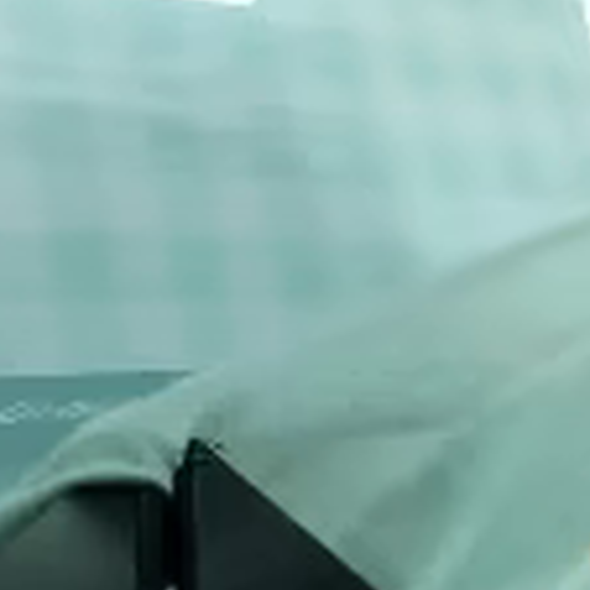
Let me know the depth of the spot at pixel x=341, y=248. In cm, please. 78.3
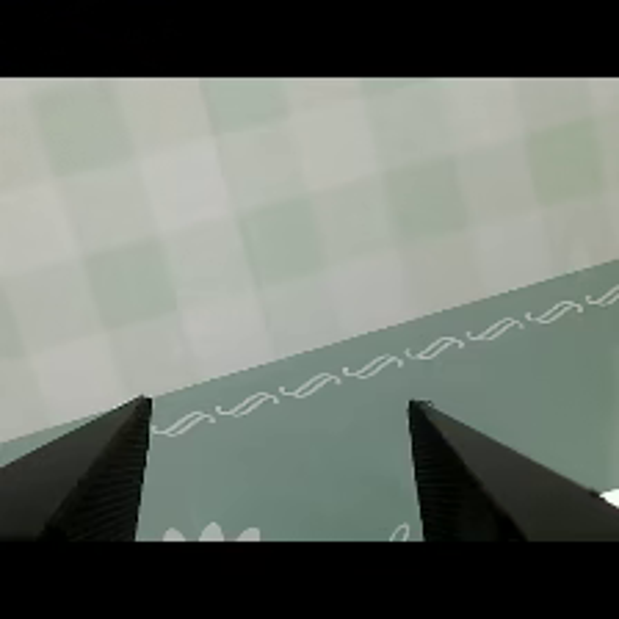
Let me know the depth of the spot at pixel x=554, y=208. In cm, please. 35.4
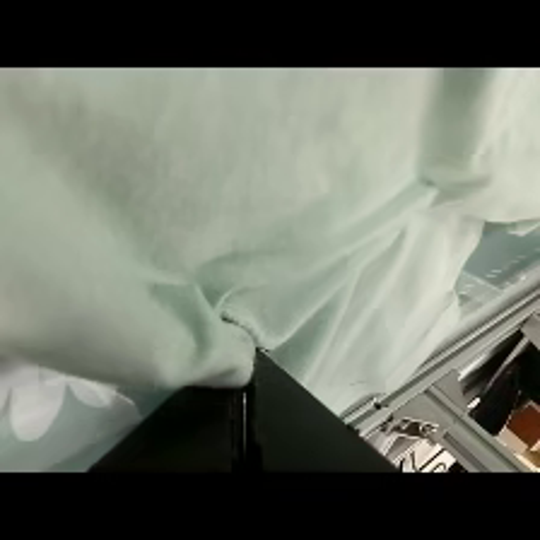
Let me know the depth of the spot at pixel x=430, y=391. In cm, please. 39.1
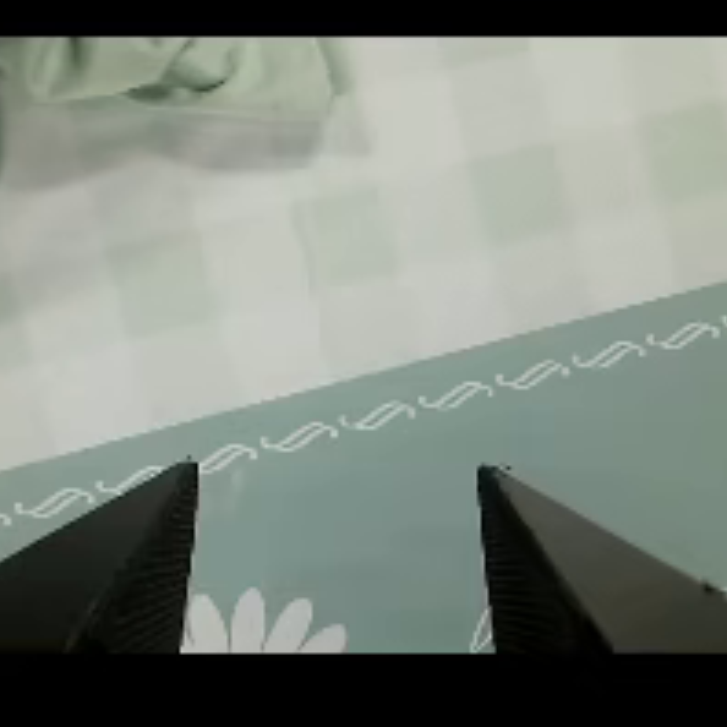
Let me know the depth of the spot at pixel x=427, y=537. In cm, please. 37.7
